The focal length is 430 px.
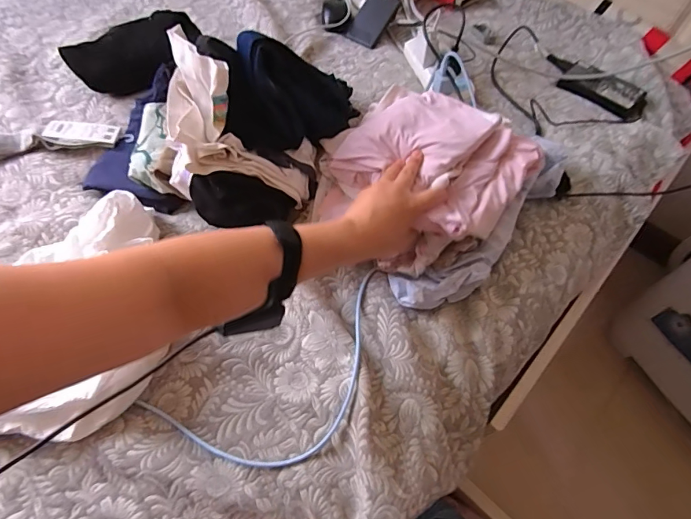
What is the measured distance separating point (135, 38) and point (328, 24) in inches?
14.85

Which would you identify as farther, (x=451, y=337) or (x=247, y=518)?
(x=451, y=337)

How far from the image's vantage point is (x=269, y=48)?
55.5cm

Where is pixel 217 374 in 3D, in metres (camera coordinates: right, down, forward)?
(-0.154, 0.138, 0.514)

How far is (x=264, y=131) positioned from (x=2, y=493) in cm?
49.1

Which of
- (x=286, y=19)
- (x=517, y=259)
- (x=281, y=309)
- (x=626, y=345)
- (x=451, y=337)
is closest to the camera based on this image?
(x=281, y=309)

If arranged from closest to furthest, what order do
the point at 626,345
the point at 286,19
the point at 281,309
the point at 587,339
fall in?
1. the point at 281,309
2. the point at 286,19
3. the point at 626,345
4. the point at 587,339

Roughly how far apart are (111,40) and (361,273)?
621 millimetres

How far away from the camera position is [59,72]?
0.809m

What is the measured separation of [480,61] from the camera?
0.851 m

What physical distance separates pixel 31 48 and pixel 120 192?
1.744ft

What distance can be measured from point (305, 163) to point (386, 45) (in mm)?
445

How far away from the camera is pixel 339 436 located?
47.9 cm

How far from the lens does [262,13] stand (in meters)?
0.891

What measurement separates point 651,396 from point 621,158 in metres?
0.615

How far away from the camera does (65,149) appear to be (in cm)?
68.2

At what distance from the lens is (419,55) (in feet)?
2.666

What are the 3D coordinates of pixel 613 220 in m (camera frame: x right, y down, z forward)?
(0.420, -0.060, 0.670)

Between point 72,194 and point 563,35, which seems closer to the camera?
point 72,194

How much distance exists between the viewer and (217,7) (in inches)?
37.00

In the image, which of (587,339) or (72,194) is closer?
(72,194)

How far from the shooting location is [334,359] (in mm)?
524

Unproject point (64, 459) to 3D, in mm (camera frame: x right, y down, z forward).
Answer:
(-299, 212, 454)
